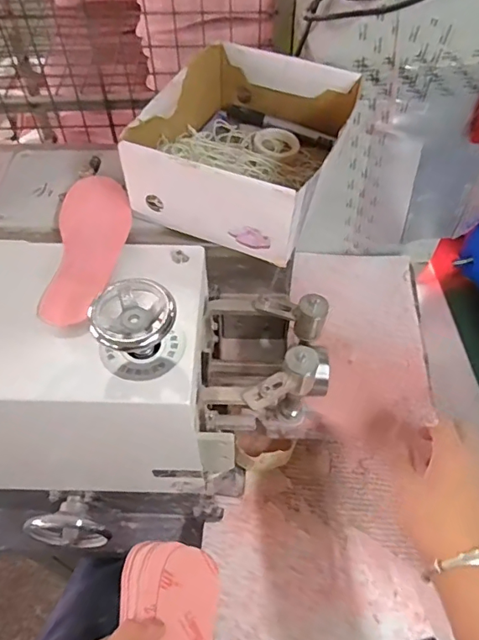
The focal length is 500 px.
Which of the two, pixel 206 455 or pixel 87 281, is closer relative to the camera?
pixel 87 281

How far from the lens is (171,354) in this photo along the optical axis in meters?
0.408

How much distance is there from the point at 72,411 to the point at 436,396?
1.663ft

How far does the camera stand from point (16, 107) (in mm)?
809

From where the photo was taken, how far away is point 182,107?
0.553 meters

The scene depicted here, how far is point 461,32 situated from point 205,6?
343 millimetres

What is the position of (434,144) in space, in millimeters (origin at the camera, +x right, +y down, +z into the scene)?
(261, -236, 674)

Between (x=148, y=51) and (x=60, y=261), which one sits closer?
(x=60, y=261)

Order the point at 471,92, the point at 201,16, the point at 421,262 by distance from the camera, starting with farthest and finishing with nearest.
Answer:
the point at 421,262, the point at 201,16, the point at 471,92

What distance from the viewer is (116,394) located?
385mm

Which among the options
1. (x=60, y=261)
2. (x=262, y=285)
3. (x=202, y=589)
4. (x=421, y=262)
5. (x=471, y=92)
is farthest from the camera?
(x=421, y=262)

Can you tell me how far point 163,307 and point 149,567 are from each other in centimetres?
22.7

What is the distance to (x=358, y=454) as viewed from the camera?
2.097 feet

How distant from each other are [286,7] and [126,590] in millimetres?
743

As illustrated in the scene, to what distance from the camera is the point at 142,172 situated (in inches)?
18.68

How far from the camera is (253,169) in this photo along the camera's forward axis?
52.3 centimetres

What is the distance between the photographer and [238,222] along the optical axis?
46.9 cm

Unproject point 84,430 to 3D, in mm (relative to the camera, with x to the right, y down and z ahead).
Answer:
(-201, 143, 635)

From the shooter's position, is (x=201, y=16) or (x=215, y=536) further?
(x=201, y=16)

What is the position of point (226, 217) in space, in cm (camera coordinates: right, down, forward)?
(-1.2, -9.6, 46.9)

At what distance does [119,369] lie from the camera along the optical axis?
0.400 meters

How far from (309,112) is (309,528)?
49.3cm

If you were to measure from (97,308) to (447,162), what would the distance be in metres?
0.549
